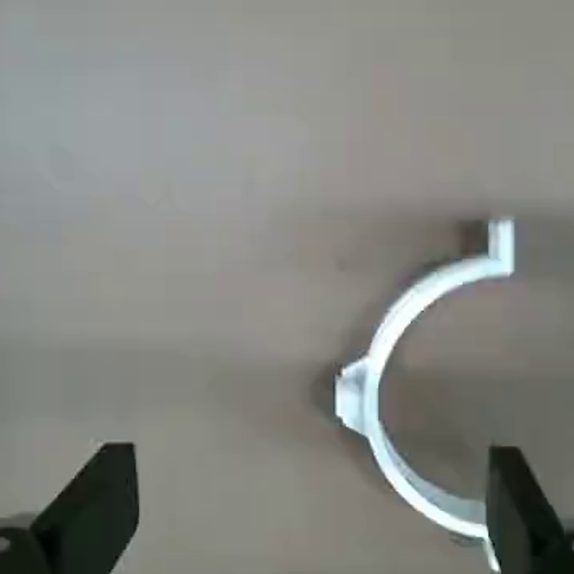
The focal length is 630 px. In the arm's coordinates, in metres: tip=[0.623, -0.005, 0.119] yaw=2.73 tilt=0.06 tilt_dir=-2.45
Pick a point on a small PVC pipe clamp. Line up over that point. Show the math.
Small PVC pipe clamp: pixel (358, 382)
Spot straight below the gripper: (327, 352)
Error right in the picture ≈ 0.012 m
Error up in the picture ≈ -0.011 m
Picture right, in the arm's axes = (cos(yaw), sin(yaw)) = (cos(2.73), sin(2.73)) = (-0.916, 0.400)
Picture up, in the arm's axes = (-sin(yaw), cos(yaw)) = (-0.400, -0.916)
Move = error right × picture right + error up × picture up = 0.012 × (-0.916, 0.400) + (-0.011) × (-0.400, -0.916) = (-0.007, 0.015) m
Target = tip + move = (0.623, -0.005) + (-0.007, 0.015) = (0.616, 0.010) m
Length of the move = √((-0.007)² + 0.015²) = 0.017 m
Lined up before the move (within 0.02 m)? 0.017 < 0.02, so yes
